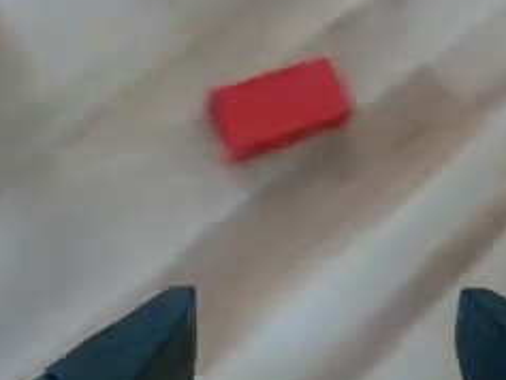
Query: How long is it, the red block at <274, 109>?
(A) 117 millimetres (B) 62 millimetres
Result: B
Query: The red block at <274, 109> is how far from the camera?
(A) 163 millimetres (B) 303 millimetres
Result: B
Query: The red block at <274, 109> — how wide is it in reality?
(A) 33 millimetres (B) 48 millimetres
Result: A
